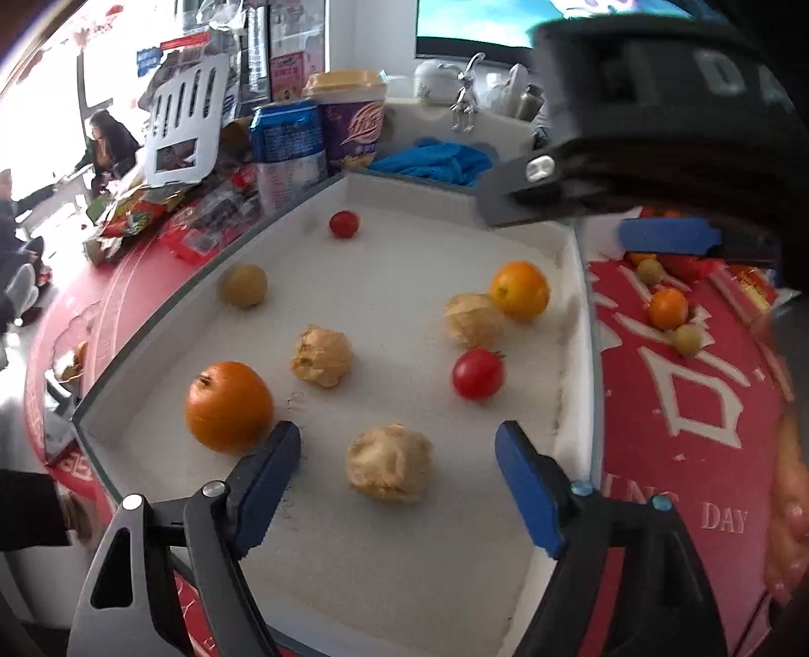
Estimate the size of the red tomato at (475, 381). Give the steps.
True size ≈ 2.2 cm
Edge pixels: (468, 399), (488, 351)
Size in the image = sqrt((488 - 468)^2 + (399 - 351)^2) = 52 px
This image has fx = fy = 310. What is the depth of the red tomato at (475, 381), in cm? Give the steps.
Depth = focal length * true size / size in the image = 310 * 2.2 / 52 = 13.1 cm
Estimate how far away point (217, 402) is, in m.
0.101
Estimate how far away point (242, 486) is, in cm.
7.0
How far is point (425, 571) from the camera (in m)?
0.090
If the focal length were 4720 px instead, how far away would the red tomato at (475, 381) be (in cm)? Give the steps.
Depth = focal length * true size / size in the image = 4720 * 2.2 / 52 = 199.7 cm
